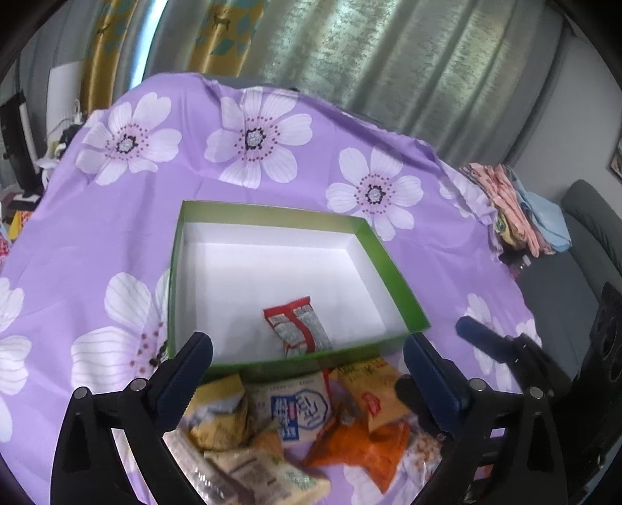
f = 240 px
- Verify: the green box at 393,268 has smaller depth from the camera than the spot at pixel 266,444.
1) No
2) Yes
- 1) No
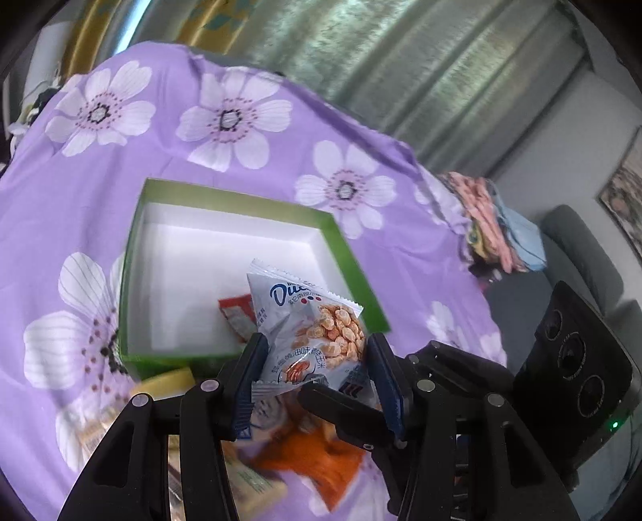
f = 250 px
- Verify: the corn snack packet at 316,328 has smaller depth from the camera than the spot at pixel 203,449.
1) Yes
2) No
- 2) No
